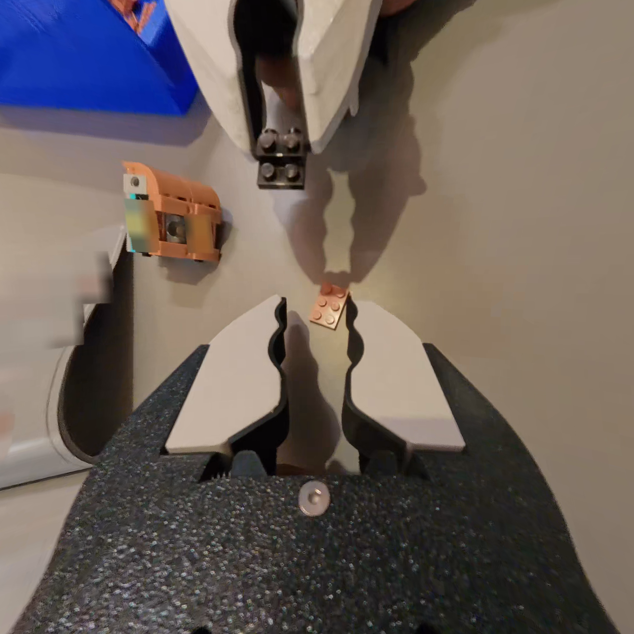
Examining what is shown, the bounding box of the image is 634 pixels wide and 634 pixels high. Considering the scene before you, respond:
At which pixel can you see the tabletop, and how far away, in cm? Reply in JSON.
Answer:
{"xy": [497, 240], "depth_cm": 14.5}

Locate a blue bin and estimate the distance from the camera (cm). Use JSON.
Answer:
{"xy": [79, 58], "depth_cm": 18.8}

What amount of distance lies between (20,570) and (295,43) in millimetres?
260

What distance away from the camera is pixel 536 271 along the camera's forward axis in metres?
0.14

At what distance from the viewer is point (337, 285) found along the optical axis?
6.19 inches

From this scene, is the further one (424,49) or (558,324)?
(424,49)

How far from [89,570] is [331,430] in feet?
0.35

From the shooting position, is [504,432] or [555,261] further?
[555,261]

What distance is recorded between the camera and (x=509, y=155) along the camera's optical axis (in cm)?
15.6

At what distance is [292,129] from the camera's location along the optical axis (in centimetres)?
8.8

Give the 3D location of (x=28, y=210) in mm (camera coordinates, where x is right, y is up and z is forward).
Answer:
(-248, 92, 229)

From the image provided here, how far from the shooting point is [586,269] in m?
0.13

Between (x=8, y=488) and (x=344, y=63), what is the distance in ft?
0.88

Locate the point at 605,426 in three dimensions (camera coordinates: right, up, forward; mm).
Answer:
(126, -48, 116)

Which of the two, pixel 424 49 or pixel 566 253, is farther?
pixel 424 49

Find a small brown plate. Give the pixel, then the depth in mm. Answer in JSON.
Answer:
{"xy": [329, 308], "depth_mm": 153}

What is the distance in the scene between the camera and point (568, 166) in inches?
5.79

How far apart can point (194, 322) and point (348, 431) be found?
0.13 meters

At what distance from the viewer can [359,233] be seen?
6.40 inches

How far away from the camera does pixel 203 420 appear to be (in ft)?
0.22

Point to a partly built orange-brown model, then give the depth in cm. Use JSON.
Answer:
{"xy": [171, 216], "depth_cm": 15.5}
